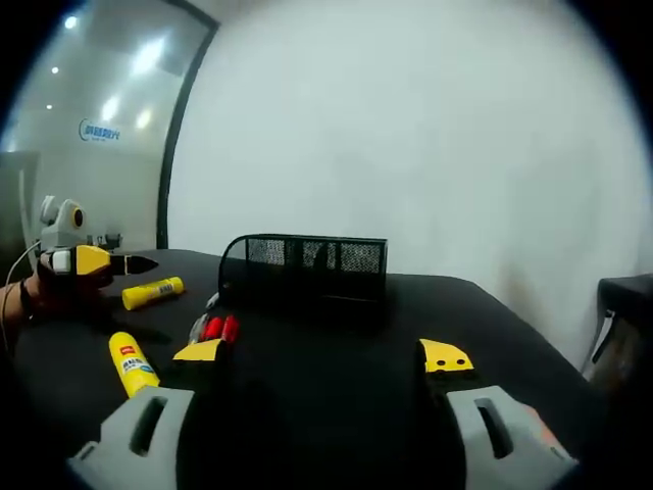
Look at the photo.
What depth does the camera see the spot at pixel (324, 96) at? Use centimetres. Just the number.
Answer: 56.7
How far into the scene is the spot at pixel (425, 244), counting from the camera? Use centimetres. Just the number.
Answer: 51.0
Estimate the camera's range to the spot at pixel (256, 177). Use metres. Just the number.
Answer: 0.660
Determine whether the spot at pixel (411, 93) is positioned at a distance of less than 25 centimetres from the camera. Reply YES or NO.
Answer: NO
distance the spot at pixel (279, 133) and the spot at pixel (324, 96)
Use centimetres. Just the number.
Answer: 19.2
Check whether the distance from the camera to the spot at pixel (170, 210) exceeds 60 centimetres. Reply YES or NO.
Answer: YES
